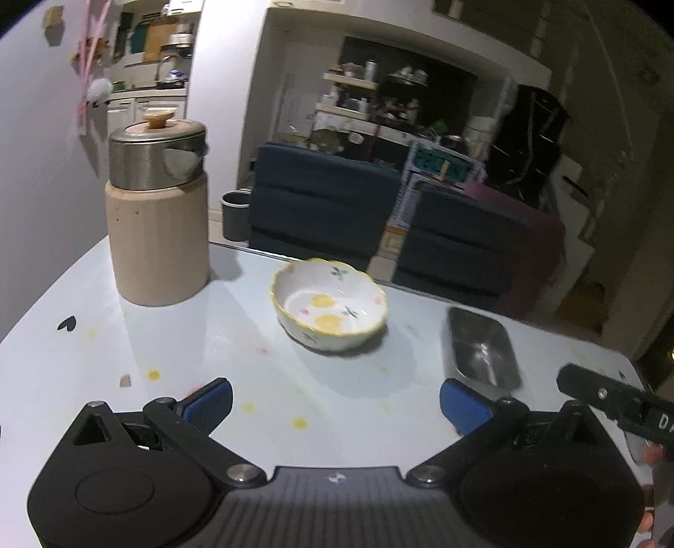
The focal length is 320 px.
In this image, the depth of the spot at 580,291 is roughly 220.2 cm.
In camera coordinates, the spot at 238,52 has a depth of 133.8 cm.
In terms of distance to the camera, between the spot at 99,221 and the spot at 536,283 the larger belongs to the spot at 536,283.
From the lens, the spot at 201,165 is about 31.6 cm away.
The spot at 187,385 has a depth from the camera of 29.7 cm.
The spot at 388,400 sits 34.3 cm from the camera.
